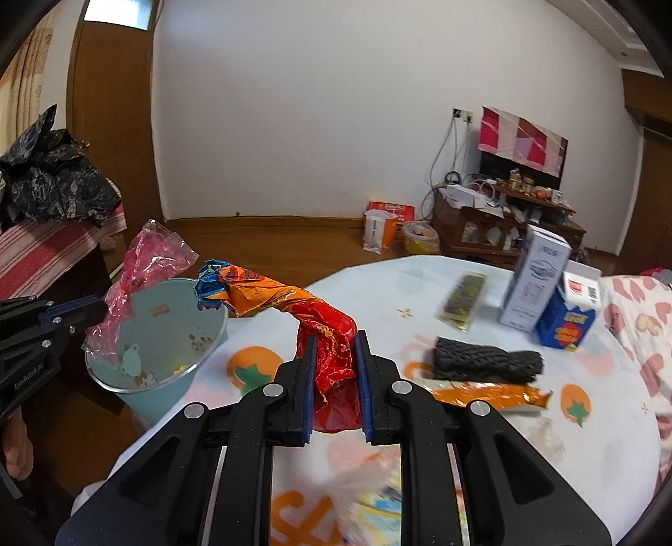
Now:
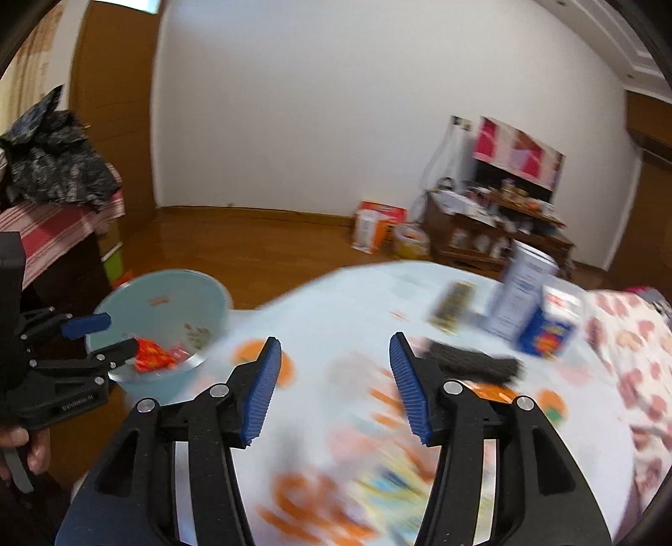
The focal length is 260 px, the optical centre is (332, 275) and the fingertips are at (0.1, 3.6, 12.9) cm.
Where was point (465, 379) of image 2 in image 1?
[478, 378]
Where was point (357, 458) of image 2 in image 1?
[359, 474]
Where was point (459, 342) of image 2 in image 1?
[471, 338]
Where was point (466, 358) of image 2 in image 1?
[477, 353]
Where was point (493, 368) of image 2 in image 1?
[508, 363]
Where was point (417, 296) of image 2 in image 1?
[423, 291]
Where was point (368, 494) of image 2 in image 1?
[367, 513]
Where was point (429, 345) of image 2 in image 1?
[435, 342]
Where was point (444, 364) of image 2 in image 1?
[452, 361]
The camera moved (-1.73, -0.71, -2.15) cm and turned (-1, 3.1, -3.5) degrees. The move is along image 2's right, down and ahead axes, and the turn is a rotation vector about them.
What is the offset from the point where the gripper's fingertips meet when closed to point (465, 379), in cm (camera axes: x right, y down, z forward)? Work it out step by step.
In image 1: (478, 378)
Lens distortion: too large to triangulate
Estimated depth ≈ 23.5 cm
Right of the camera ≈ 14.2 cm
Down from the camera ≈ 11.2 cm
From the fingertips = (right, down, depth) − fingertips = (14.2, 11.2, 23.5) − (0.1, 3.6, 12.9) = (14.1, 7.6, 10.6) cm
Would closing now pinch that exact spot? no
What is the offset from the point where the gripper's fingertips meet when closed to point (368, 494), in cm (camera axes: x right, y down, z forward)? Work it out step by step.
In image 1: (367, 513)
Lens distortion: too large to triangulate
Estimated depth ≈ 14.6 cm
Right of the camera ≈ 2.9 cm
Down from the camera ≈ 17.1 cm
From the fingertips = (right, down, depth) − fingertips = (2.9, 17.1, 14.6) − (0.1, 3.6, 12.9) = (2.8, 13.5, 1.7) cm
Would closing now pinch that exact spot? no
